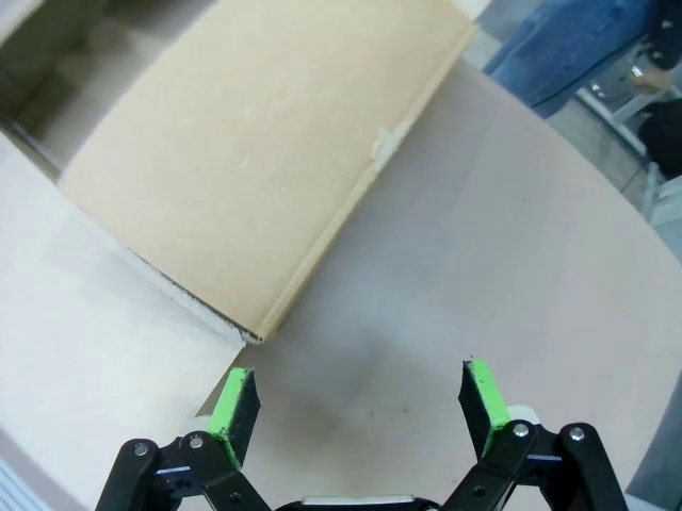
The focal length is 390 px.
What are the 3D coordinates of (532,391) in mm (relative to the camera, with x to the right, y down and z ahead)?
(164, 110, 292)

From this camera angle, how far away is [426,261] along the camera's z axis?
0.299 metres

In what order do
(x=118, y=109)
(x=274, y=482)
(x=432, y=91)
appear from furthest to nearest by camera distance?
(x=274, y=482)
(x=432, y=91)
(x=118, y=109)

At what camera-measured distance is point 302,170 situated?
0.175 meters

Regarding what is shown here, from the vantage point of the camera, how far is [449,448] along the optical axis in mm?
279

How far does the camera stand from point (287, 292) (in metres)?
0.173

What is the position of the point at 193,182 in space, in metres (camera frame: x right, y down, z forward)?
(-0.066, -0.036, 0.159)

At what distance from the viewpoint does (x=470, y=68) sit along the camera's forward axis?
0.332 metres

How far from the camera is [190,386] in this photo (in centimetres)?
16.7

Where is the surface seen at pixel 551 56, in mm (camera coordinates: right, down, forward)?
(428, -422, 623)

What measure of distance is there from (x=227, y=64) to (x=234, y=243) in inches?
3.44

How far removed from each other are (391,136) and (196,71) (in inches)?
4.04

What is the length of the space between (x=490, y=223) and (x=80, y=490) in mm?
350

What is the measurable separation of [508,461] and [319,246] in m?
0.123

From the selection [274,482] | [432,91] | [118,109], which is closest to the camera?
[118,109]

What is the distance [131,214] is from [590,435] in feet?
0.623

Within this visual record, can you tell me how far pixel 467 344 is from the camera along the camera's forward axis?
29.3cm

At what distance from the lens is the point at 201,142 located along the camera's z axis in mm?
160

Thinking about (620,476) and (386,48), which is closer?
(386,48)

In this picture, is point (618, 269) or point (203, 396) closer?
point (203, 396)

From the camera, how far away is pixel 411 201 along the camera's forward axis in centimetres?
30.4

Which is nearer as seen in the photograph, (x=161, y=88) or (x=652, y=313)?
(x=161, y=88)

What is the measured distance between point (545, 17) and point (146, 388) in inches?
33.08
